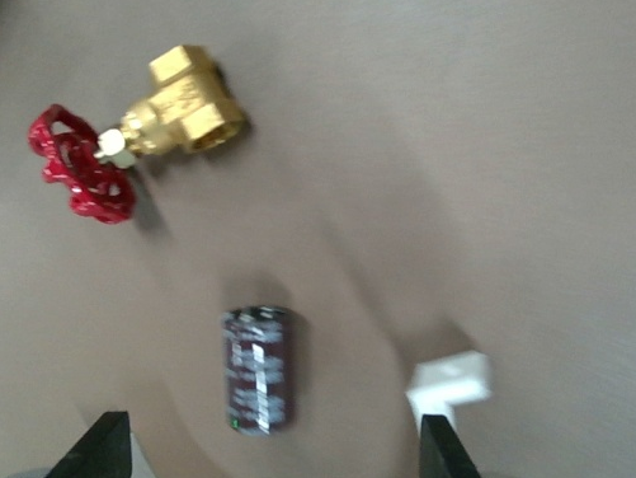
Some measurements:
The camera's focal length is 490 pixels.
At what distance from the camera does the point at (295, 390) appear (mm)?
Answer: about 217mm
Order the dark capacitor seen at (260, 368) and the point at (89, 228) by distance to the camera: which is closest?
Answer: the dark capacitor seen at (260, 368)
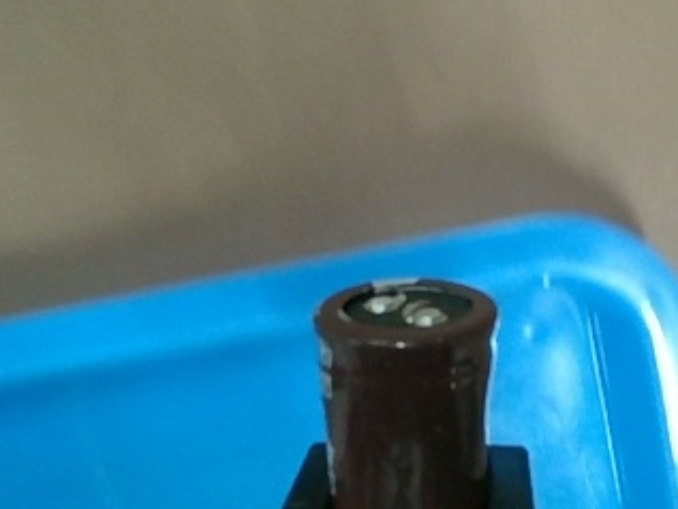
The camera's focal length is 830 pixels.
At what distance from the camera does the dark brown cylindrical capacitor seen at (407, 482) appear (mm)?
Answer: about 126mm
Order the point at (443, 443) and the point at (452, 249) by distance to the camera: which is closest?
Answer: the point at (443, 443)
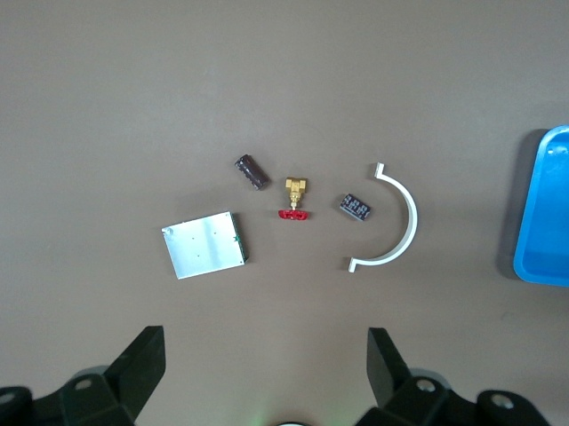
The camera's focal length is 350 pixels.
At what distance from the camera does the point at (413, 14) appear (mm)?
Answer: about 560mm
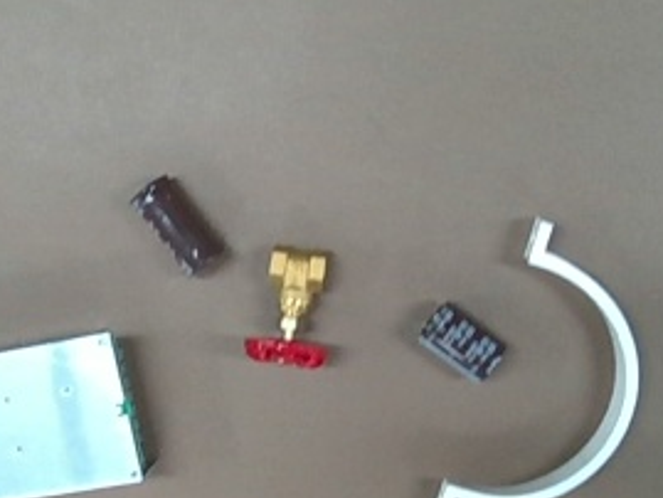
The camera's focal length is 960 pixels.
At what distance from the camera does the point at (380, 262) appear (mm)?
Answer: about 614mm
